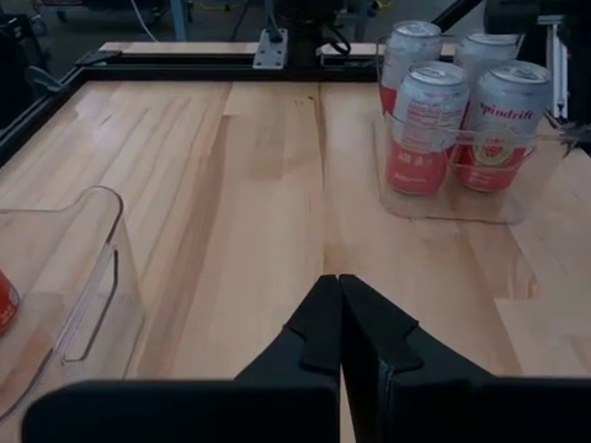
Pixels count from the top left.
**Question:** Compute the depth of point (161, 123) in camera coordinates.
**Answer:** 55.8 cm

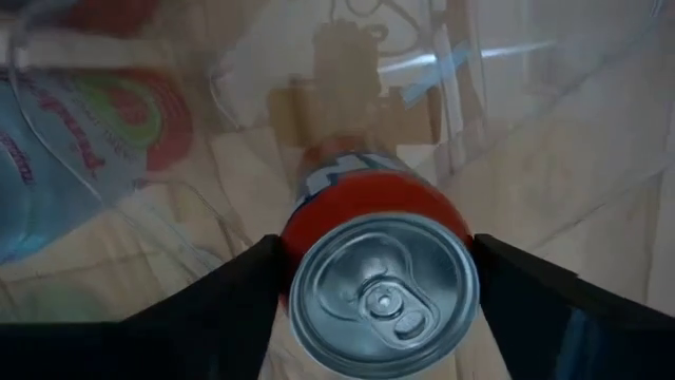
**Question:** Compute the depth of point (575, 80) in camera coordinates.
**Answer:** 19.5 cm

